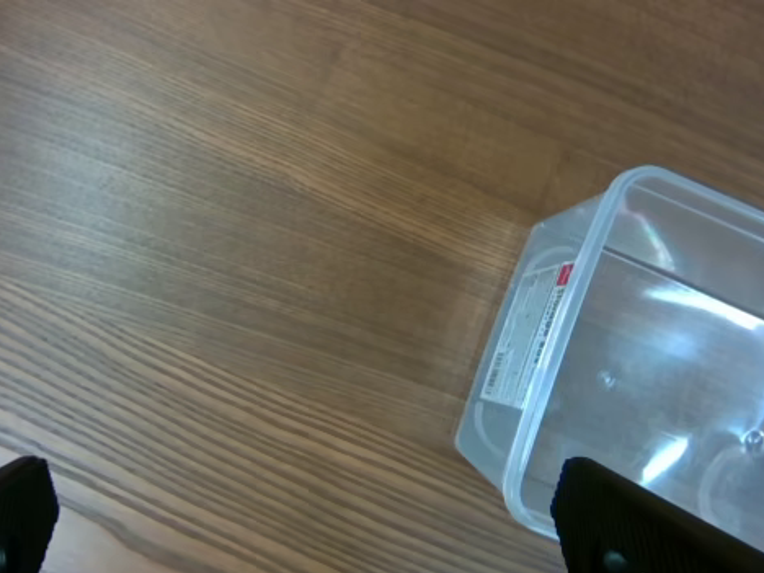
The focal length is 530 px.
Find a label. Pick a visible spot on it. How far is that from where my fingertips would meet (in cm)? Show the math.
Where the fingertips would meet: at (303, 483), depth ≈ 9.5 cm
Label: at (542, 284), depth ≈ 27.9 cm
Ahead = object depth − fingertip depth = 27.9 − 9.5 = 18.4 cm
Right of the fingertips ≈ 12.4 cm
Down from the fingertips ≈ -4.0 cm
Straight-line distance = √(ahead² + right² + down²) = √(18.4² + 12.4² + (-4.0)²) = 22.5 cm
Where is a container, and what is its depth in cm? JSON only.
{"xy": [655, 368], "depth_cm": 35.5}
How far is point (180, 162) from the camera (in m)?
0.328
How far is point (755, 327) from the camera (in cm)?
36.3
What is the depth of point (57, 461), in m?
0.315
